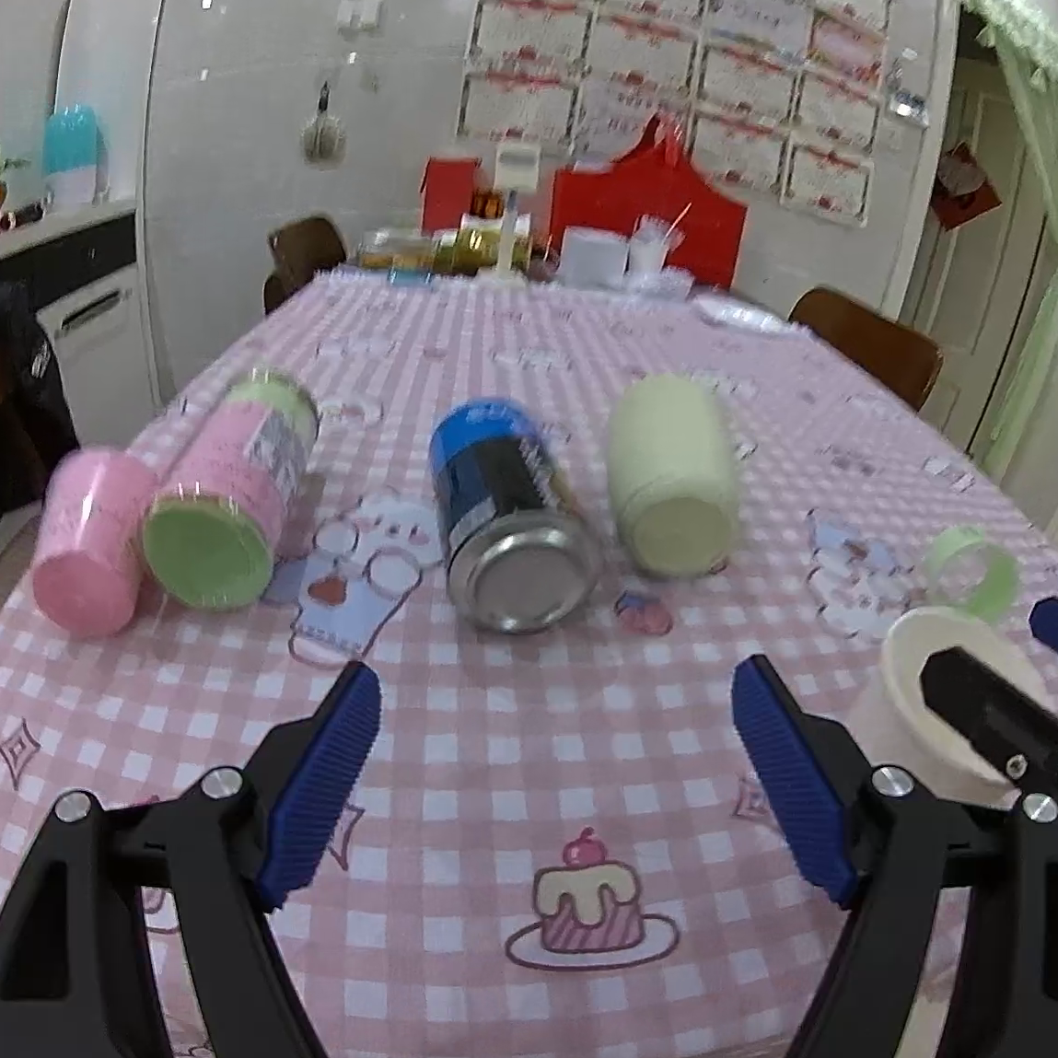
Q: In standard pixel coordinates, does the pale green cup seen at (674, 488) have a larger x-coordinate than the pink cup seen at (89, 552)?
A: yes
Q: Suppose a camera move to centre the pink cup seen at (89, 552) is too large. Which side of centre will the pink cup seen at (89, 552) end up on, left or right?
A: right
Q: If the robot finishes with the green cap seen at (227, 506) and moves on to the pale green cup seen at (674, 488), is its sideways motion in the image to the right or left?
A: right
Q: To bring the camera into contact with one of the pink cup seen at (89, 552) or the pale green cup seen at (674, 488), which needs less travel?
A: the pink cup
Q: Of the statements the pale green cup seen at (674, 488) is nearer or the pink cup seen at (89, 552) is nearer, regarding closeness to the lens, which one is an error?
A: the pale green cup is nearer
